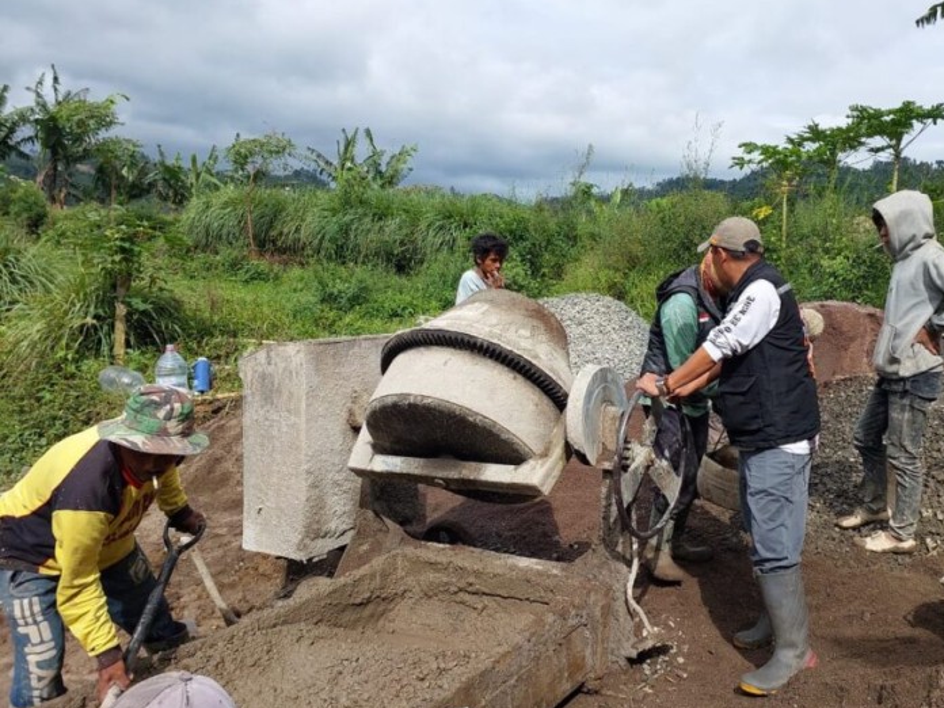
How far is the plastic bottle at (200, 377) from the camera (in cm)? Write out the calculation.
Edges: (202, 356), (202, 394)
Real span ≈ 37.2 cm
Apparent span = 394 − 356 = 38 px
Focal length ≈ 800 px
Distance from the camera = focal length × real span / apparent span = 800 × 37.2 / 38 = 783.2 cm
